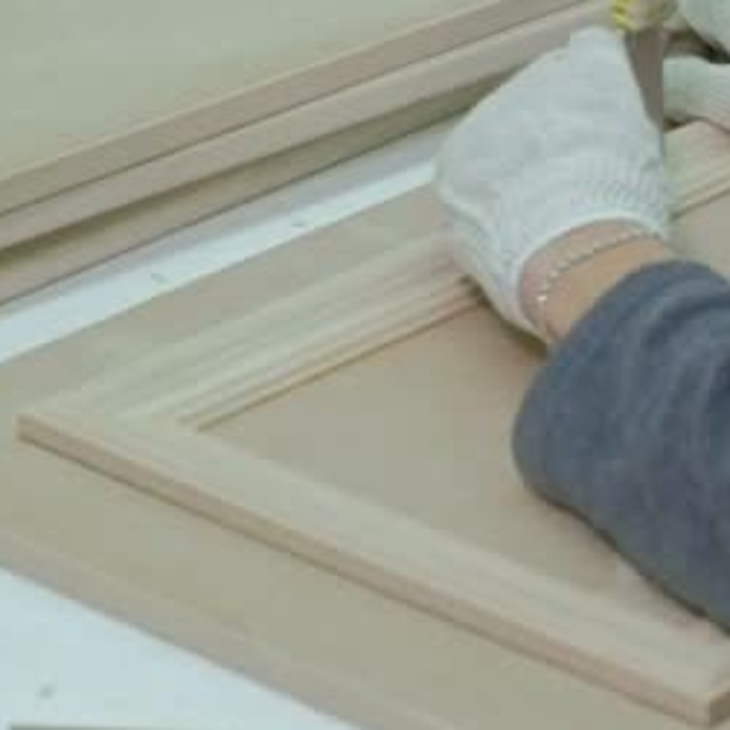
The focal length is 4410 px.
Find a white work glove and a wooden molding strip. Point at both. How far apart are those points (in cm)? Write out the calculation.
White work glove: at (551, 164), depth: about 195.1 cm
Wooden molding strip: at (365, 533), depth: about 182.5 cm
Offset in the image plane: about 17.6 cm
Depth offset = 195.1 - 182.5 = 12.6 cm
Straight-line distance = sqrt(offset in the image plane^2 + depth offset^2) = sqrt(17.6^2 + 12.6^2) = 21.6 cm
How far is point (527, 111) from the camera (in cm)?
198.9
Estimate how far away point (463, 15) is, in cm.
222.5
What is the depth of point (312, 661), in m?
1.770
